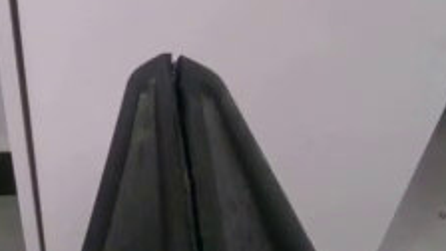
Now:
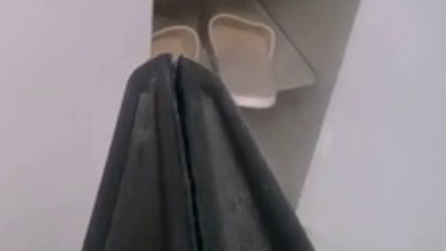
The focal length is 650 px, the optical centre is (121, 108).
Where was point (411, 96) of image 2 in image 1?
out of view
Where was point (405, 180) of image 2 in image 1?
out of view
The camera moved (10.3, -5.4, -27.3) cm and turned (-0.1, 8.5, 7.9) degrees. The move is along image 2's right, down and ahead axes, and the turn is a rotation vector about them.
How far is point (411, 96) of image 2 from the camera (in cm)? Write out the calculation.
Same point in image 1: out of view, so can't triangulate
Depth ≈ 68.1 cm
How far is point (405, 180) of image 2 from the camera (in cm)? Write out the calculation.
Same point in image 1: out of view, so can't triangulate
Depth ≈ 74.2 cm
